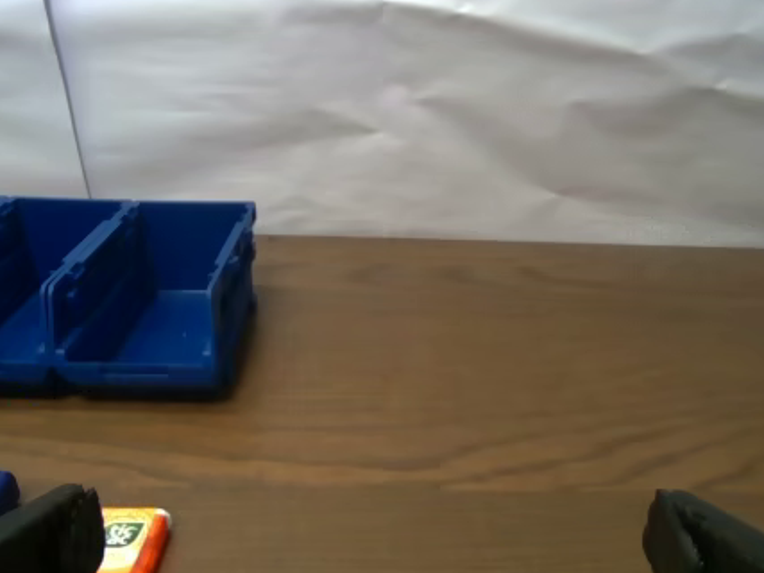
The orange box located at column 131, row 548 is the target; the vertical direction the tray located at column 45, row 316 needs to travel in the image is down.
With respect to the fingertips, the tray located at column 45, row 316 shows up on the left side of the frame.
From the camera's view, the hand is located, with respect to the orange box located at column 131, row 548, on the right.
